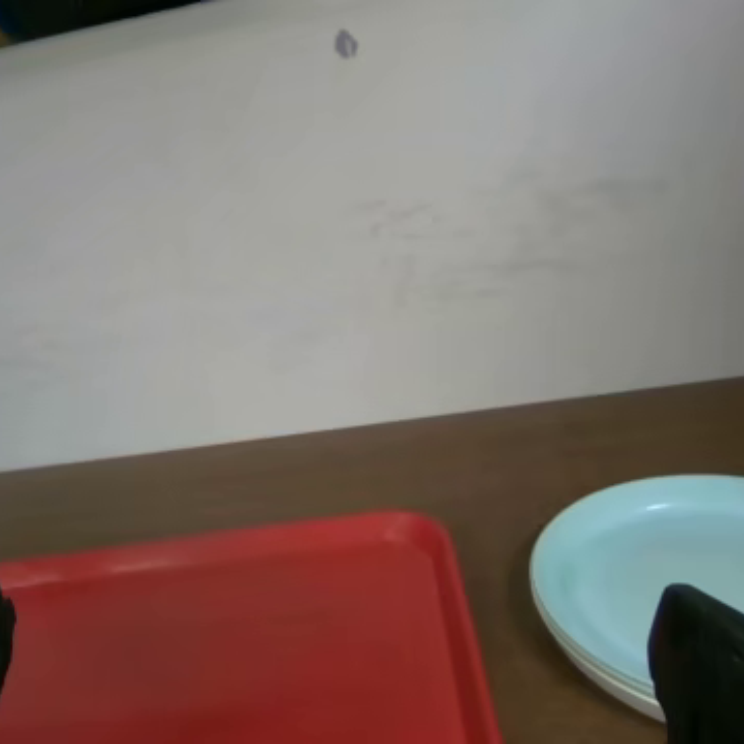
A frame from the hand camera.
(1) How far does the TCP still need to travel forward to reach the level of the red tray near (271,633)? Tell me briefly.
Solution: 0.224 m forward.
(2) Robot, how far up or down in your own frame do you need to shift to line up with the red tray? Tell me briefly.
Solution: Looks like 0.235 m down.
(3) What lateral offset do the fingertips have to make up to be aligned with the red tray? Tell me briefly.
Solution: Probably 0.034 m left.
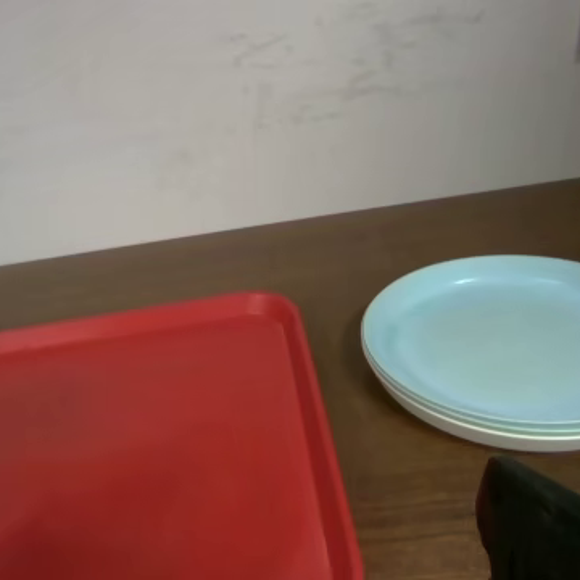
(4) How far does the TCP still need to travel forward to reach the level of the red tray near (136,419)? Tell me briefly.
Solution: 0.218 m forward.
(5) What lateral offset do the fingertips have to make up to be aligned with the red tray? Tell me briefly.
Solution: Probably 0.063 m left.
